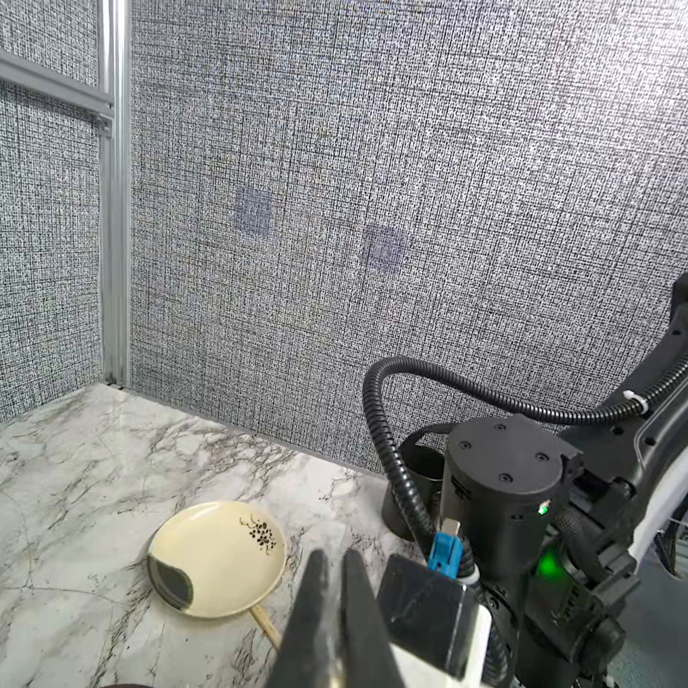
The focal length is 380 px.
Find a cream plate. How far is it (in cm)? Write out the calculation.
Pixel: (216, 562)
Endpoints: (147, 559), (285, 559)
Apparent size = 285 - 147 = 138 px
True size ≈ 14.4 cm
Depth = focal length × true size / apparent size = 380 × 14.4 / 138 = 39.7 cm
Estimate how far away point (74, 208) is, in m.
0.653
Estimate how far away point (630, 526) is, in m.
0.270
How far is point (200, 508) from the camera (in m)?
0.469
